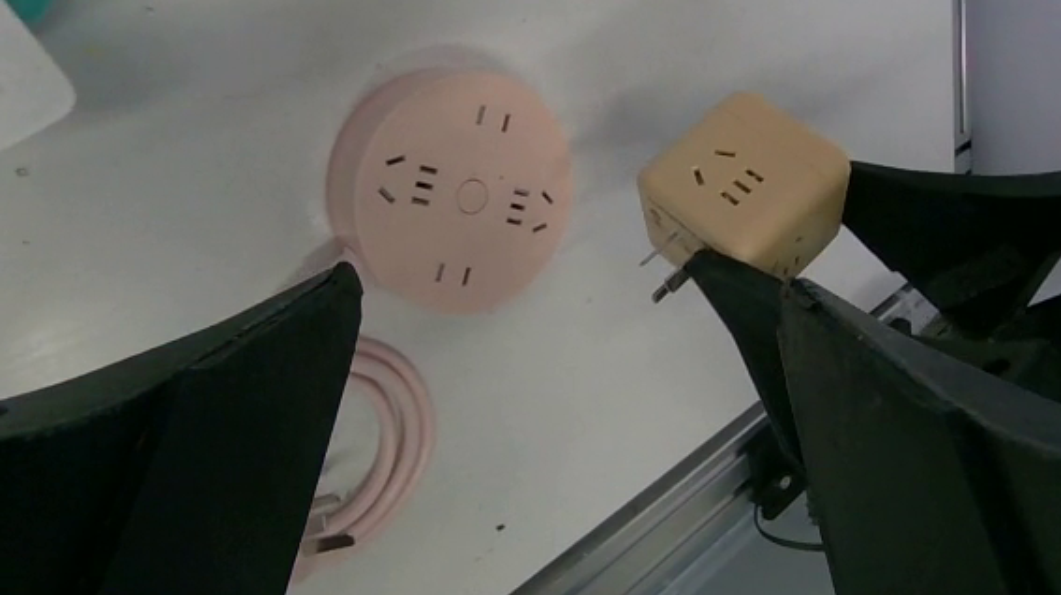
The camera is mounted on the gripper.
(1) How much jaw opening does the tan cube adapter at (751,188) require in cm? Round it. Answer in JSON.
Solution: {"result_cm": 7}
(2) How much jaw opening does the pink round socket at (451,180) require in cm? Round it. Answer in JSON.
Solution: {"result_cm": 10}
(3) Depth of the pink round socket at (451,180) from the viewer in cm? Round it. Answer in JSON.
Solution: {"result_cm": 29}
